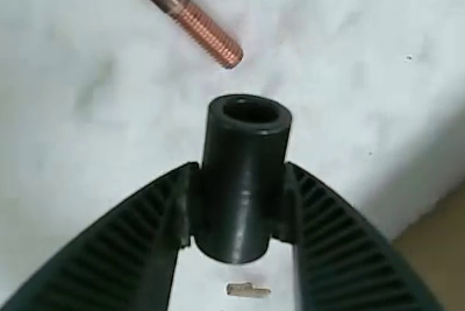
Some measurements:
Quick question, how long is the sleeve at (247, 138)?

0.04 meters.

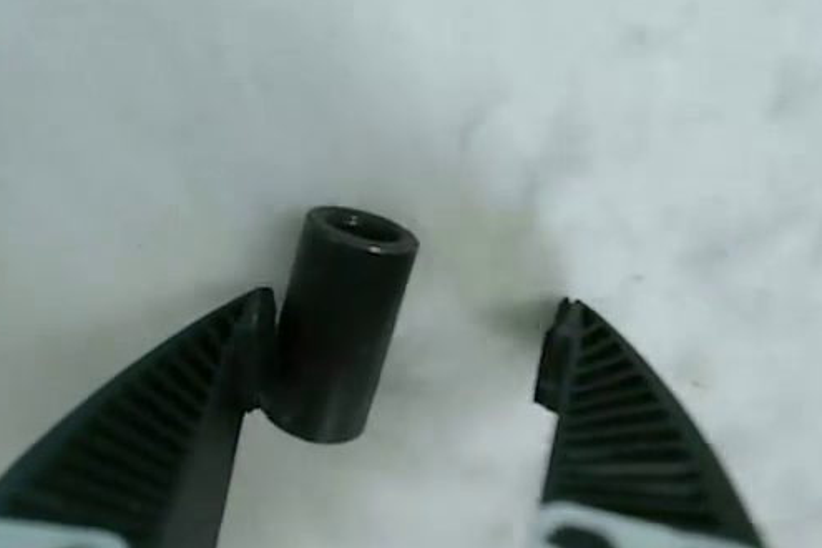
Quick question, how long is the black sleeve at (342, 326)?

0.04 meters.

